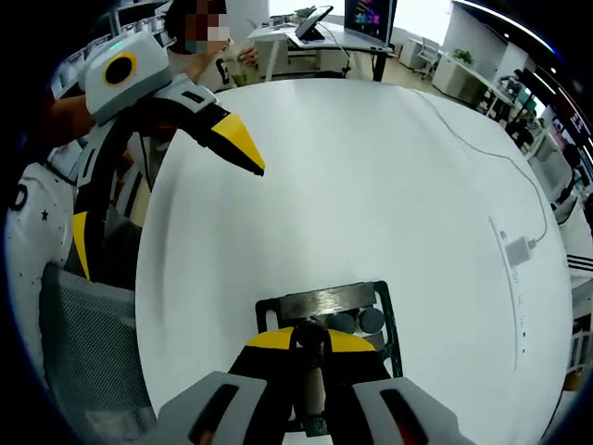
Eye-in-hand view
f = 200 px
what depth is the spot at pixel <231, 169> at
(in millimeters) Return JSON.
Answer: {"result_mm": 256}
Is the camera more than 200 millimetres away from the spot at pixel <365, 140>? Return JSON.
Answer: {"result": true}
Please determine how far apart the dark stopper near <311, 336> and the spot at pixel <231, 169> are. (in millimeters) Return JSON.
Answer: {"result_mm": 241}
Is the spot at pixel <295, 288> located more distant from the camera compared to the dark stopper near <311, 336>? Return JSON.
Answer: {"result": true}
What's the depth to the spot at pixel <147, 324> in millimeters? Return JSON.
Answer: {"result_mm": 168}
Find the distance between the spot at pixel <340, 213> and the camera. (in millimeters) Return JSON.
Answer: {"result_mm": 228}
